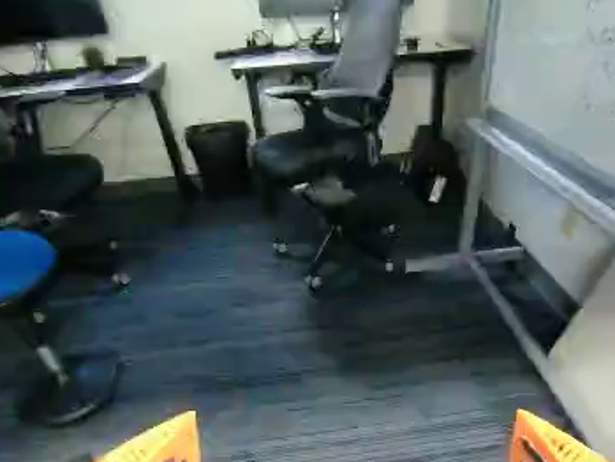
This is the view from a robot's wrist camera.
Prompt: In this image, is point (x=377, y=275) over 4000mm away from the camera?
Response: no

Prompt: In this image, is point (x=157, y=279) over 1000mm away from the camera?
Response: yes

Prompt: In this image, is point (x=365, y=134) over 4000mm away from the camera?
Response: no

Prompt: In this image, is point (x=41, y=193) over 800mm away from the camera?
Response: yes

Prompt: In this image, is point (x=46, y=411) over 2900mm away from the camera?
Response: no

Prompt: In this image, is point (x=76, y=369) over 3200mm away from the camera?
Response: no

